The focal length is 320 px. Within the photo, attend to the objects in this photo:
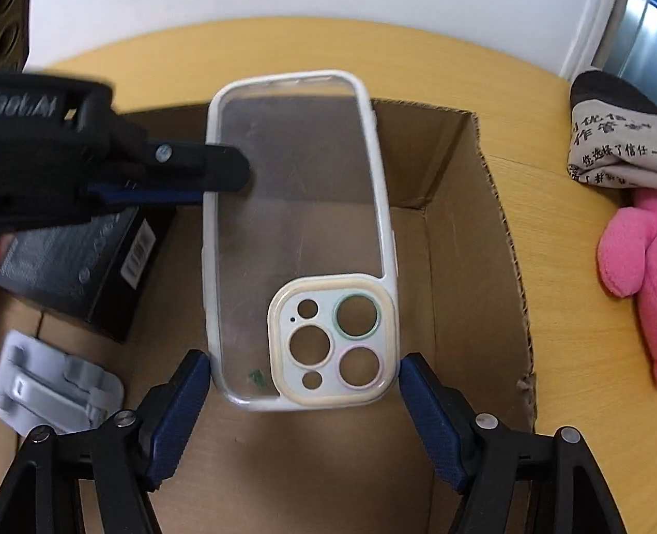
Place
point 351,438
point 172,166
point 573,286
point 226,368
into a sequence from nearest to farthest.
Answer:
point 172,166, point 226,368, point 351,438, point 573,286

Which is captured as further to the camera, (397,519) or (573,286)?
(573,286)

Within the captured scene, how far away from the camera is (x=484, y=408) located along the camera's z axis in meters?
0.11

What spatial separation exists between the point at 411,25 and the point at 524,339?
1.948 ft

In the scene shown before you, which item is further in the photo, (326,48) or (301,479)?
(326,48)

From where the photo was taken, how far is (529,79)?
384 millimetres

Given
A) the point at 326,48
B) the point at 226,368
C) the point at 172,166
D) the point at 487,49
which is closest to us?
the point at 172,166

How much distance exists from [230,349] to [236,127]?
0.09 meters

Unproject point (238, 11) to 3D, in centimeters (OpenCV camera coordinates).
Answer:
(-15.7, -48.1, 43.3)

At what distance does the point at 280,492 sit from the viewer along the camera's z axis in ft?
0.38

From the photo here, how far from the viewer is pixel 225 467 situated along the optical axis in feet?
0.39

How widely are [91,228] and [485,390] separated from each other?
196 millimetres

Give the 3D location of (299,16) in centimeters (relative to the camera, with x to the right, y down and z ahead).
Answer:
(-4.1, -43.9, 42.7)

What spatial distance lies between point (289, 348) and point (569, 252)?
0.779 ft

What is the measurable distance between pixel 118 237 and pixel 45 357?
3.28 inches

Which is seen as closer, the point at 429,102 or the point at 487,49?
the point at 429,102

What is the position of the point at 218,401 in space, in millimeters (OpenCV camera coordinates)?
(-52, 64, 135)

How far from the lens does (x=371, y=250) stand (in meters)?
0.12

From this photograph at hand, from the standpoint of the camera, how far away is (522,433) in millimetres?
65

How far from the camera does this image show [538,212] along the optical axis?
223 millimetres

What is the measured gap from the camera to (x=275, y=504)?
11.4cm

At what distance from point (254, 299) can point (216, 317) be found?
1.6 cm

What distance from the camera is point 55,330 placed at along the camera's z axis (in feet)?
0.45
